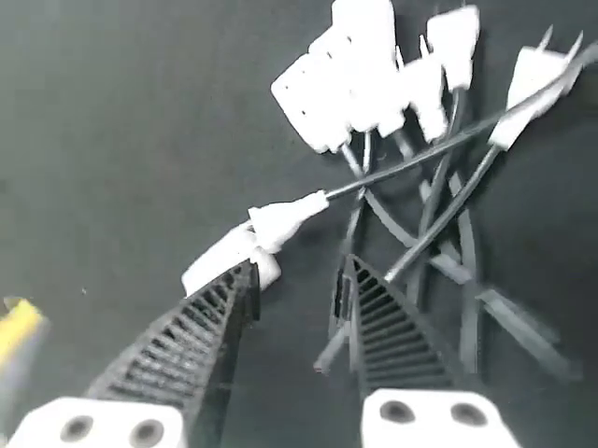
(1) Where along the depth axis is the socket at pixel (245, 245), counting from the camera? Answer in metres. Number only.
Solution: 0.231
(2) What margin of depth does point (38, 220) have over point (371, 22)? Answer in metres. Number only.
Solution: 0.185
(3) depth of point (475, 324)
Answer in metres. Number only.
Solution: 0.178
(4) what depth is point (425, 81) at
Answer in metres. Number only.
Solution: 0.206
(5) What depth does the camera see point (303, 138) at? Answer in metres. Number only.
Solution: 0.254
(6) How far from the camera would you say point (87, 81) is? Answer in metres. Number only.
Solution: 0.405
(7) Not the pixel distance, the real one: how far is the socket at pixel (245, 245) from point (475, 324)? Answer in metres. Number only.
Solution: 0.119
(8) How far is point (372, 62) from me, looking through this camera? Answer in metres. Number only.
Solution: 0.207
